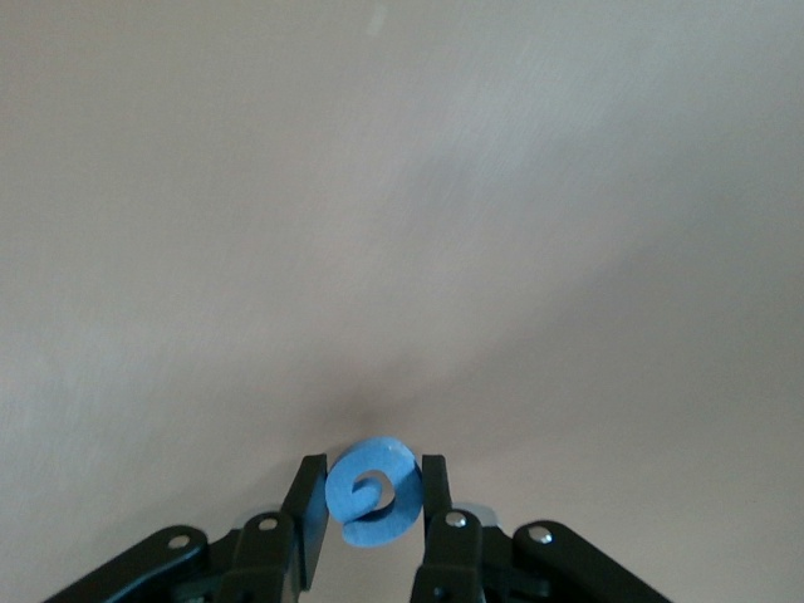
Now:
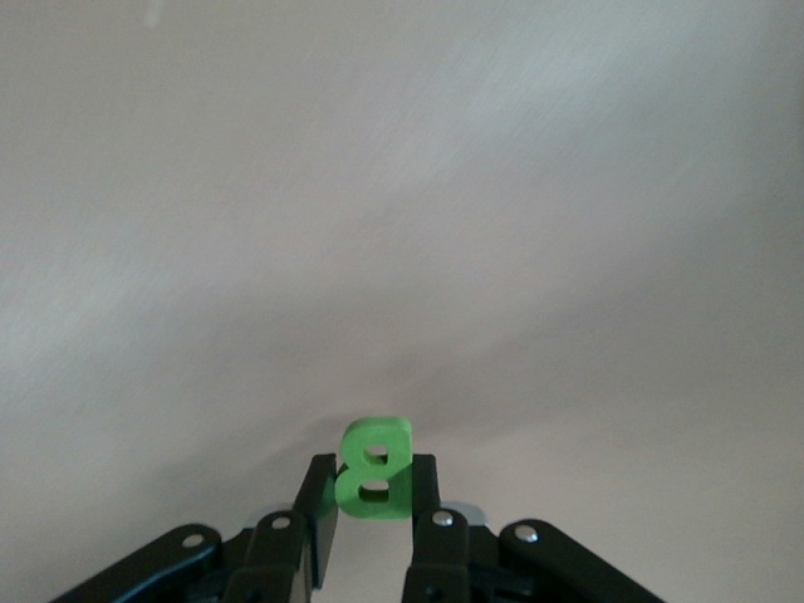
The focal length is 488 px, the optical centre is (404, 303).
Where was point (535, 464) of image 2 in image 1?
[759, 440]
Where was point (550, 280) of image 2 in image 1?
[757, 254]
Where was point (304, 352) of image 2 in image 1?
[535, 344]
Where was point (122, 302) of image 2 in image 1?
[352, 306]
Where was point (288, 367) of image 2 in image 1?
[520, 361]
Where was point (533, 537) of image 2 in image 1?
on the gripper
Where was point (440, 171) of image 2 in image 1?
[652, 157]
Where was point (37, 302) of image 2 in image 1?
[263, 313]
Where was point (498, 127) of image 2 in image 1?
[700, 113]
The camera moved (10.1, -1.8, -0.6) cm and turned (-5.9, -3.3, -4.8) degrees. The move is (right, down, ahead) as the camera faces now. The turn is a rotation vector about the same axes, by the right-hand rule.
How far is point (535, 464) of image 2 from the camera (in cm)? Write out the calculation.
Match in image 1: (759, 440)
Lens distortion: small
Without the rotation = (759, 440) rotated by (5.9, 3.3, 4.8) degrees = (782, 423)
Parallax in x = 782 - 535 = 247 px
Pixels from centre = 782 - 404 = 378 px
Depth = (focal length * move right - pixels from centre * move ahead) / parallax = (488 * 10.1 - 378 * (-0.6)) / 247 = (4928.8 - (-226.8)) / 247 = 5155.6 / 247 = 20.9 cm
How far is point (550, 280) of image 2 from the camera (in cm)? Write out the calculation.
Match in image 1: (757, 254)
Lens distortion: small
Without the rotation = (757, 254) rotated by (5.9, 3.3, 4.8) degrees = (812, 232)
Parallax in x = 812 - 550 = 262 px
Pixels from centre = 812 - 404 = 408 px
Depth = (focal length * move right - pixels from centre * move ahead) / parallax = (488 * 10.1 - 408 * (-0.6)) / 262 = (4928.8 - (-244.8)) / 262 = 5173.6 / 262 = 19.7 cm
